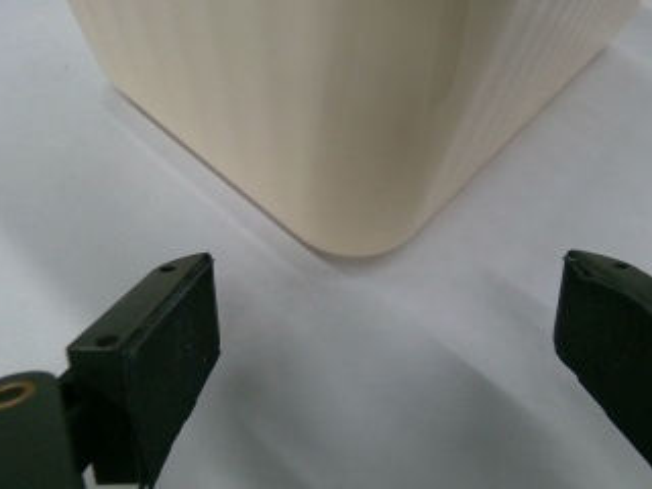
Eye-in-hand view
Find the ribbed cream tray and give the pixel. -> (347, 113)
